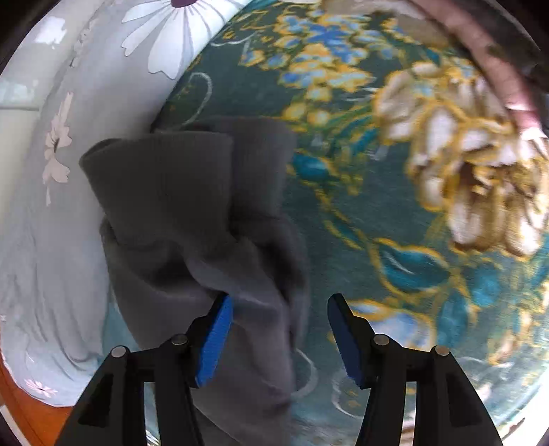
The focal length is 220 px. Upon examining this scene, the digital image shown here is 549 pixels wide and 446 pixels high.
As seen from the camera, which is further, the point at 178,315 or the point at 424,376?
the point at 178,315

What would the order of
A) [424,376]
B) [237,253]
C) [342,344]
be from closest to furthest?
[424,376] → [342,344] → [237,253]

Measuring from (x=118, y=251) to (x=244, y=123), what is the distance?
0.119 meters

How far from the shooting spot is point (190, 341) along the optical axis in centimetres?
7.2

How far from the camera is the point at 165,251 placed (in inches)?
5.02

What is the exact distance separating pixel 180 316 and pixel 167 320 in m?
0.012

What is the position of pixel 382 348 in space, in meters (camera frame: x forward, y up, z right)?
(0.063, -0.045, 0.040)

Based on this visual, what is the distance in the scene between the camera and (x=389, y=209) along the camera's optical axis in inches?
4.35

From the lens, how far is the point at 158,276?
12.8 cm

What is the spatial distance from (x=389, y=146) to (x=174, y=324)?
17.7 cm

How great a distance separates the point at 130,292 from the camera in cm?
12.7

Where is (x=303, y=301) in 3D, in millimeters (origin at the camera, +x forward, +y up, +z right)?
(131, -49, 18)

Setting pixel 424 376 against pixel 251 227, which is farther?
pixel 251 227

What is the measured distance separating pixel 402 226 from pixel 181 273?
137 mm

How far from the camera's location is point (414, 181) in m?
0.103

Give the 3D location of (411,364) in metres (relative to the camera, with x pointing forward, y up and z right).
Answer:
(0.057, -0.052, 0.052)

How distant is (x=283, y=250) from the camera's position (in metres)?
0.128

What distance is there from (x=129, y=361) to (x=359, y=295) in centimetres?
12.7

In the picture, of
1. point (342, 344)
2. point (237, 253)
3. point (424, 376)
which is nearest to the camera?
point (424, 376)

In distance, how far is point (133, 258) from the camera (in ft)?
0.408

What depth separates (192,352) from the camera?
66mm

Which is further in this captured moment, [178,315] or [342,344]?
[178,315]
